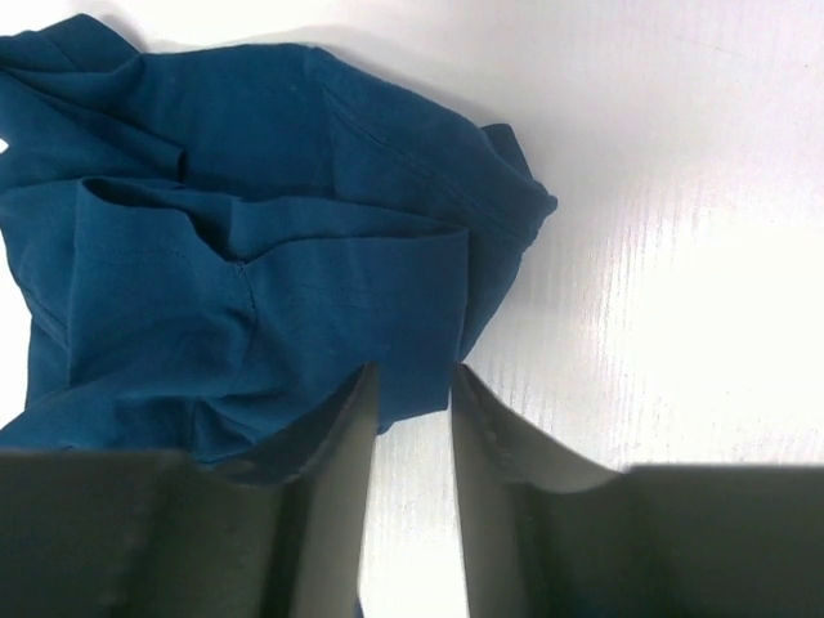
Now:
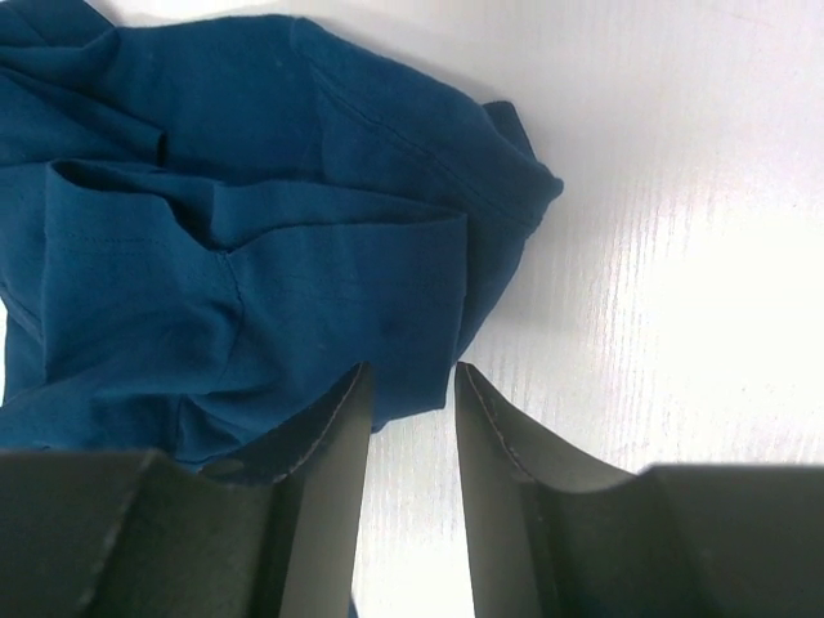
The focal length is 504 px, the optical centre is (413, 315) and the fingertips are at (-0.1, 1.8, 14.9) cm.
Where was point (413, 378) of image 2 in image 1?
[417, 381]
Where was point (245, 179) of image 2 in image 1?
[261, 195]
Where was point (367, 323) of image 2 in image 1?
[375, 329]
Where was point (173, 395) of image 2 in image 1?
[190, 398]
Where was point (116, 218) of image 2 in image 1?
[141, 231]
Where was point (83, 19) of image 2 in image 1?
[111, 47]
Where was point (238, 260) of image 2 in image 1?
[254, 271]
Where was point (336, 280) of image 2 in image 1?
[346, 289]
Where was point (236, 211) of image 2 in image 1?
[252, 225]
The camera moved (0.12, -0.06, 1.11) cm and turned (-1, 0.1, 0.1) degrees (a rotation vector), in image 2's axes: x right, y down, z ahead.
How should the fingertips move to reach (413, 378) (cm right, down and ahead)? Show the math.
In image 1: (417, 381)
Lens distortion: small
Without the rotation = (417, 381) rotated by (1, -0.1, -0.1) degrees = (416, 372)
Disparity in y = 372 - 378 = -6 px, too small to triangulate
Depth by eye ≈ 15.6 cm
Right of the camera = (x - centre x) × depth / focal length = (413 - 413) × 15.6 / 504 = 0.0 cm
Down from the camera = (y - centre y) × depth / focal length = (378 - 315) × 15.6 / 504 = 1.9 cm
Offset = (right, down, depth) - fingertips = (0.0, 1.9, 15.6) - (-0.1, 1.8, 14.9) = (0.1, 0.1, 0.7) cm
Between the fingers? yes
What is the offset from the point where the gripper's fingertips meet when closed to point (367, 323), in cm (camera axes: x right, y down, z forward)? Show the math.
In image 1: (375, 329)
Lens distortion: small
Without the rotation = (375, 329) rotated by (1, -0.1, -0.1) degrees = (374, 320)
Disparity in x = 374 - 367 = 7 px, too small to triangulate
Depth by eye ≈ 15.9 cm
Right of the camera = (x - centre x) × depth / focal length = (367 - 413) × 15.9 / 504 = -1.5 cm
Down from the camera = (y - centre y) × depth / focal length = (323 - 315) × 15.9 / 504 = 0.3 cm
Offset = (right, down, depth) - fingertips = (-1.5, 0.3, 15.9) - (-0.1, 1.8, 14.9) = (-1.4, -1.5, 1.0) cm
Between the fingers? no
